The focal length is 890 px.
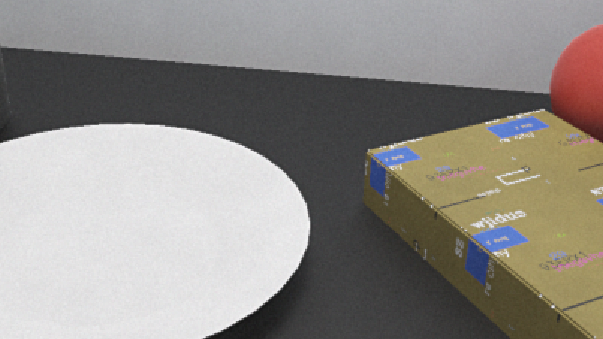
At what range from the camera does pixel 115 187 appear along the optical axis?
0.493m

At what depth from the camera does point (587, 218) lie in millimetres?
425

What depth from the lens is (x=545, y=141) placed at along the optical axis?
492 millimetres

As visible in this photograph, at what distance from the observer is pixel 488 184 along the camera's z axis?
17.73 inches

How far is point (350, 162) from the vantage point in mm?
533

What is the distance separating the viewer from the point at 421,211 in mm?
442

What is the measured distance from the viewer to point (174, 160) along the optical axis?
50.4 centimetres

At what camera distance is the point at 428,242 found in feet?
1.450
